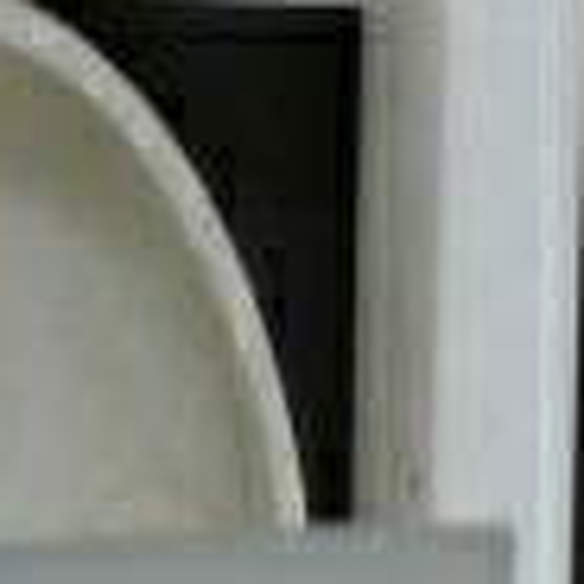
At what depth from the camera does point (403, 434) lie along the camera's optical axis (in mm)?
156

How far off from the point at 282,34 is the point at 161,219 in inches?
1.19

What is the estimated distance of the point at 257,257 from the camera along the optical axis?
166mm

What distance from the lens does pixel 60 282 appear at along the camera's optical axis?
0.146 metres

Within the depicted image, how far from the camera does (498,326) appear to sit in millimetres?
147

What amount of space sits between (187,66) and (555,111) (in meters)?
0.055

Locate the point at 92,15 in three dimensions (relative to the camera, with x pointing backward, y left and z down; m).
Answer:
(-0.155, 0.031, -0.024)

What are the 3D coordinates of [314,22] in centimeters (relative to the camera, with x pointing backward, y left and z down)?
(-16.6, -0.4, -2.5)

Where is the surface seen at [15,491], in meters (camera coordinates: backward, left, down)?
(-0.148, 0.042, 0.017)

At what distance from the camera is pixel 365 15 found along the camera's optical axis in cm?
16.7

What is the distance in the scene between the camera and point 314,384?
17.0 centimetres

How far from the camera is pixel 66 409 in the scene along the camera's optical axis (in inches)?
5.86

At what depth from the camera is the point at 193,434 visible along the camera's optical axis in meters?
0.153

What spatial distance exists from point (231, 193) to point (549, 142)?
0.048 meters

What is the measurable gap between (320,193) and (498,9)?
36 millimetres

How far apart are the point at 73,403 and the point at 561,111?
0.074 m

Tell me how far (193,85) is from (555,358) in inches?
2.32

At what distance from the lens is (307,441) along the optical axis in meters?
0.170
